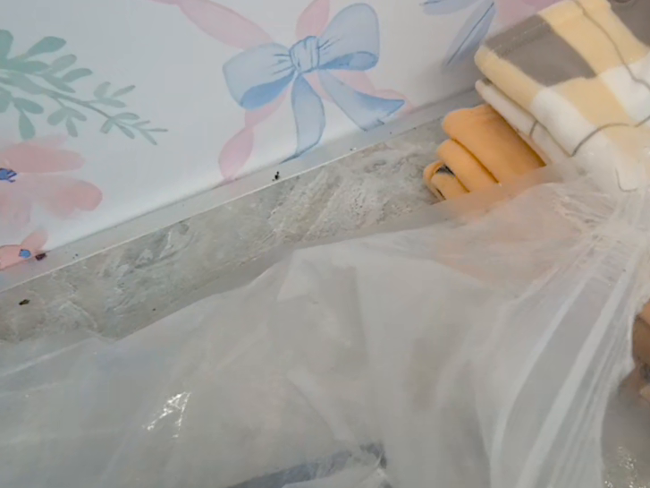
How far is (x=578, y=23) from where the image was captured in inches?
20.02

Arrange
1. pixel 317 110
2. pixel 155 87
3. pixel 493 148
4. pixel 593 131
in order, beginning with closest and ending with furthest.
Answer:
1. pixel 593 131
2. pixel 493 148
3. pixel 155 87
4. pixel 317 110

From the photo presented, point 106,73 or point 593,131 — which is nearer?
point 593,131

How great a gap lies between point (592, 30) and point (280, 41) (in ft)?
0.896

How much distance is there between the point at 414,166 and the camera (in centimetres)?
57.1

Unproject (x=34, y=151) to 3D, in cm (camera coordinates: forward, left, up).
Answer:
(54.4, 20.0, 6.3)

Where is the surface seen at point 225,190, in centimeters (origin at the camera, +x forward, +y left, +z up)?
(59.2, 7.8, 4.4)

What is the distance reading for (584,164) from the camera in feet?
1.413

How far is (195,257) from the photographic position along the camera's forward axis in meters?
0.544

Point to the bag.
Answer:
(330, 324)

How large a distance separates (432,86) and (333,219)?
19.3 cm

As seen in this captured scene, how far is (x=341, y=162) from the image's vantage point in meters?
0.592

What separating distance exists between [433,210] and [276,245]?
0.131m

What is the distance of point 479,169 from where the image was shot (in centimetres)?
50.1

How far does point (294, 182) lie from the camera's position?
58.5 cm

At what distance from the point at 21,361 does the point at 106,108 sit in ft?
0.598

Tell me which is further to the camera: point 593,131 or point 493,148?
point 493,148

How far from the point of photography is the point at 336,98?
1.995ft
